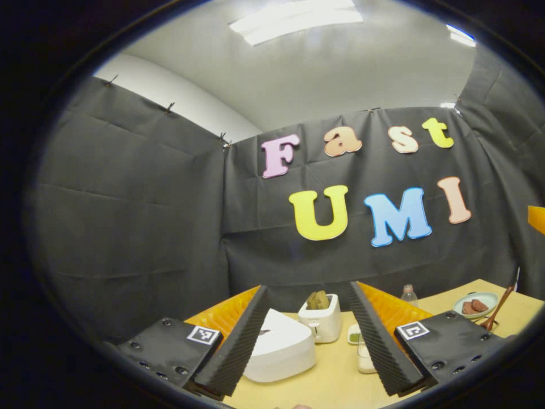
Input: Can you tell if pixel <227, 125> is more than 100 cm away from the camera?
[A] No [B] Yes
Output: [B]
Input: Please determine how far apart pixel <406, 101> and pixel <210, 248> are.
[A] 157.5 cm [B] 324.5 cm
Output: [B]
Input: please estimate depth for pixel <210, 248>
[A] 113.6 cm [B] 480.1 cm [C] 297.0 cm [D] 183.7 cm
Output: [A]
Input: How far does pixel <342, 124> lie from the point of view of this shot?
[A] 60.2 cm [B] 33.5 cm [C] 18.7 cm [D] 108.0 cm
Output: [D]
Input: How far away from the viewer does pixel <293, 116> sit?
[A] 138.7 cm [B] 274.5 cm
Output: [B]
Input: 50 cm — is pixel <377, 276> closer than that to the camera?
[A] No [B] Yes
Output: [A]
